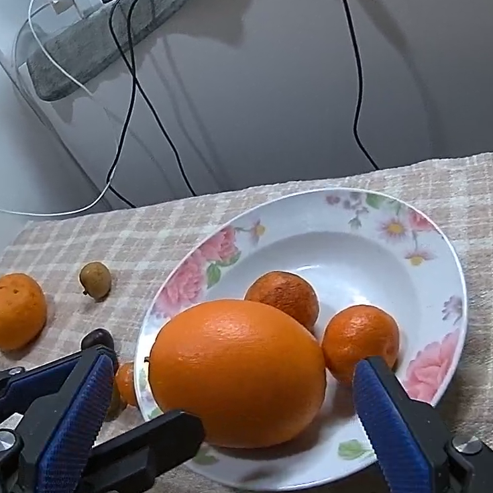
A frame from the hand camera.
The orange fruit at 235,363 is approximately 7.3 cm in width.
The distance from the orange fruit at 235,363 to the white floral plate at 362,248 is 11.5 cm.
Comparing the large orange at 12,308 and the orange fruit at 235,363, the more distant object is the large orange.
